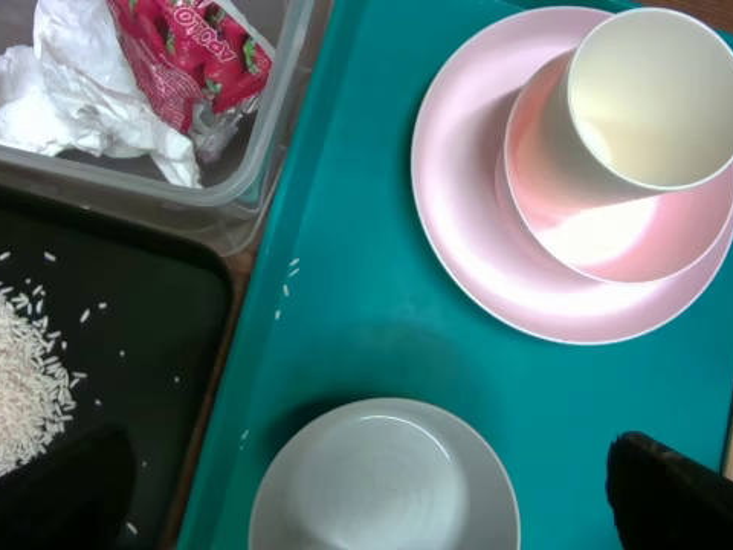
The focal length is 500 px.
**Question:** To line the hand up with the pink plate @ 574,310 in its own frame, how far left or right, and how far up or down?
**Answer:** 11.0 cm to the right / 6.4 cm down

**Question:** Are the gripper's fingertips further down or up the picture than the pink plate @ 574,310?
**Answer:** down

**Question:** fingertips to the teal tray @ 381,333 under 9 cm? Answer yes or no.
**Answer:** no

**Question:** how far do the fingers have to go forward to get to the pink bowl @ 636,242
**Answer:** about 19.0 cm

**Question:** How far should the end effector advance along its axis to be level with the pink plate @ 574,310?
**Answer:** about 16.5 cm

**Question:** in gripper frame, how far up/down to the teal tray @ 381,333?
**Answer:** 7.5 cm down

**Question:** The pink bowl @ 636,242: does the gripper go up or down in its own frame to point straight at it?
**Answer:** down

